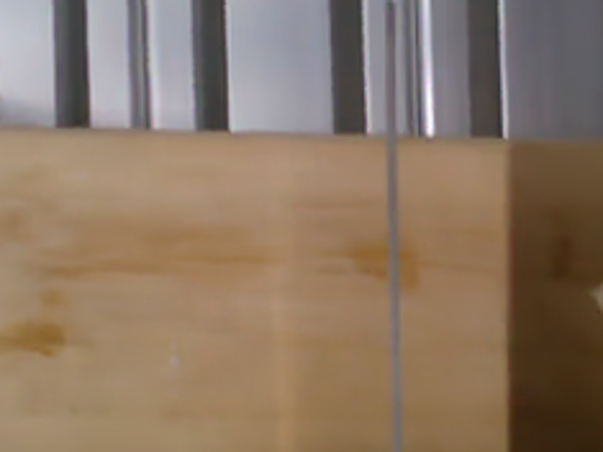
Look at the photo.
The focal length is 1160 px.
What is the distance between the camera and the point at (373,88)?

About 334 millimeters.

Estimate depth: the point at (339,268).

About 315 millimeters.

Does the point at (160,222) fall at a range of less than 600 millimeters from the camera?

Yes.

